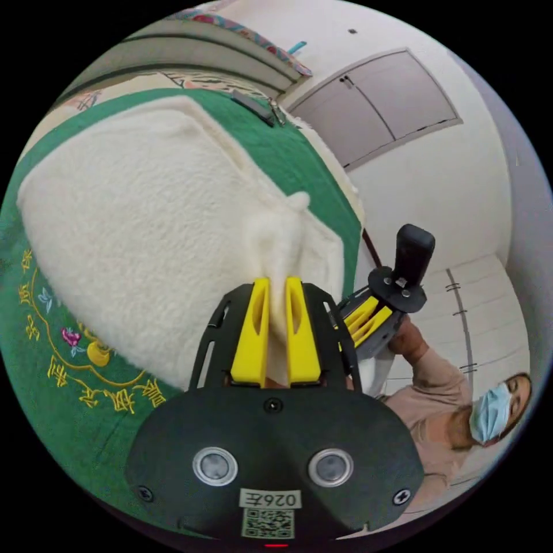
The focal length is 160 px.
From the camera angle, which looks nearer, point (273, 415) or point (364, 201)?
point (273, 415)

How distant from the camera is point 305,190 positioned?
356 millimetres

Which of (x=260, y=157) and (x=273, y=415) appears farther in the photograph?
(x=260, y=157)

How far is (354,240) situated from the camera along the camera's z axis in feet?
1.718

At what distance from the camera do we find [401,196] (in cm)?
148.8

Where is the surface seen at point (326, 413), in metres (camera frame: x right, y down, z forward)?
(0.016, 0.045, 0.043)

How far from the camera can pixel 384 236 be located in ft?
6.422

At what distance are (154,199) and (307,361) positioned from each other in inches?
7.03

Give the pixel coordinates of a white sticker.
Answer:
(270, 499)

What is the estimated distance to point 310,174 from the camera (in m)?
0.408

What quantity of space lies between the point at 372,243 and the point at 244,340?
100.78 inches

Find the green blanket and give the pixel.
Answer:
(52, 437)

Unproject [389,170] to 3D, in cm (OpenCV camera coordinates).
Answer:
(129.3, -130.0, 135.0)

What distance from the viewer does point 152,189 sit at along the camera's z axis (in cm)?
11.2

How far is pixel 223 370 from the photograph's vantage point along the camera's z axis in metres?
0.063

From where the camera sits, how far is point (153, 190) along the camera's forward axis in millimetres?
112

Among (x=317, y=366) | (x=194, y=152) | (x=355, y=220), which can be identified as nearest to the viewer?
(x=317, y=366)

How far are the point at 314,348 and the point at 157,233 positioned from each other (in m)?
0.151

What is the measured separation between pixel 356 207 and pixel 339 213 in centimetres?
24.5
